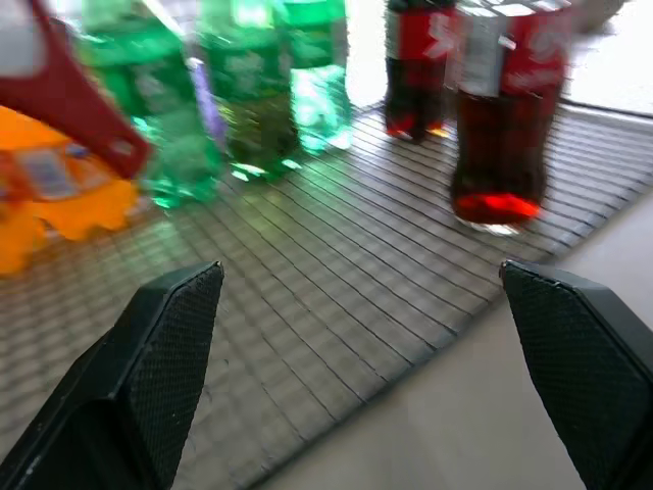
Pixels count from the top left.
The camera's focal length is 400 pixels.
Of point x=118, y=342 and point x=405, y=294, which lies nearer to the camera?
Point x=118, y=342.
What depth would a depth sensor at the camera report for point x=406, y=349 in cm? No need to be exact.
17cm.
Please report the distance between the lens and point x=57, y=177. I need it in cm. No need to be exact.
23cm.
